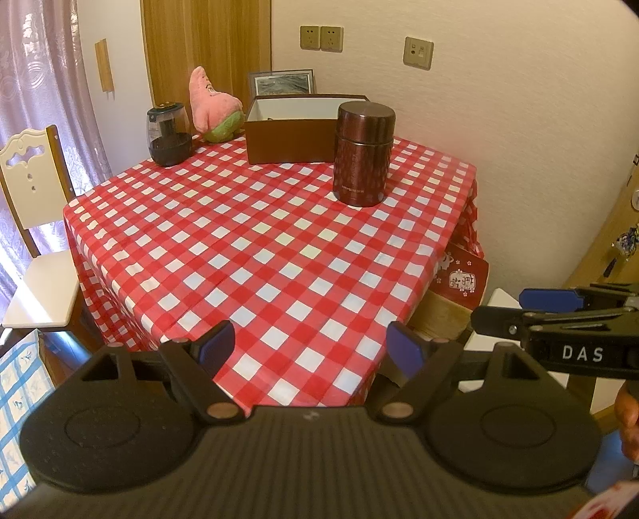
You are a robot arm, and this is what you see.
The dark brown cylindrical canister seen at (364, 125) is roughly 10.5 cm across.
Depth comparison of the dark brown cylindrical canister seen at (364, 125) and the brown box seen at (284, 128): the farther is the brown box.
